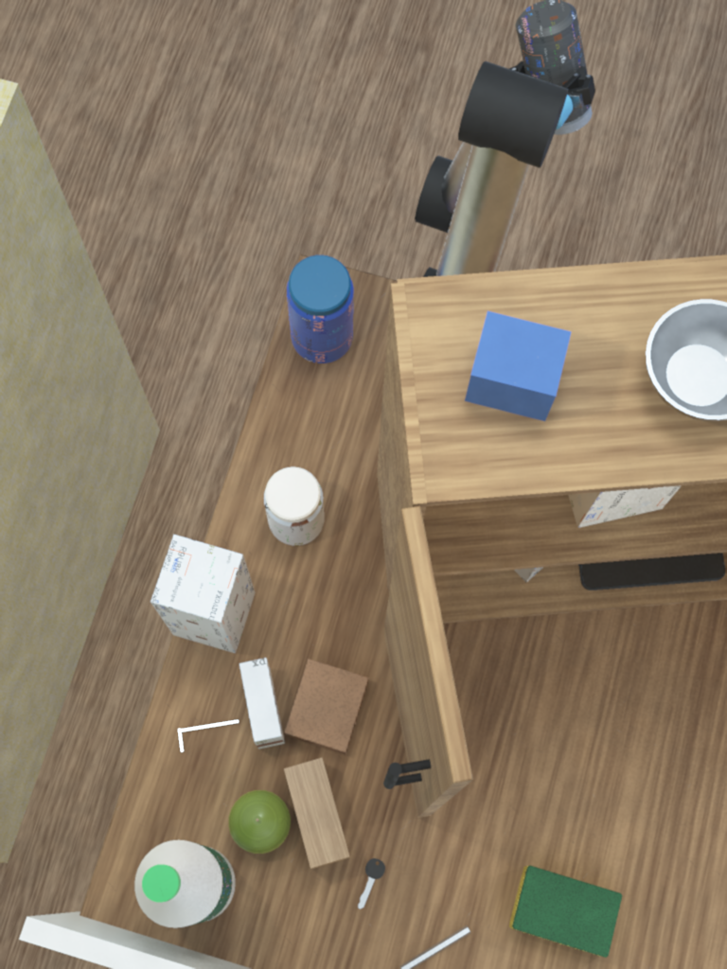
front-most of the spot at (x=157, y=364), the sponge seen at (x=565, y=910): the sponge seen at (x=565, y=910)
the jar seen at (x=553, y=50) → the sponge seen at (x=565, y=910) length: 3.0 ft
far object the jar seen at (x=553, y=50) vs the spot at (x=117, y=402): the spot at (x=117, y=402)
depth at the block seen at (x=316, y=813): 4.5 ft
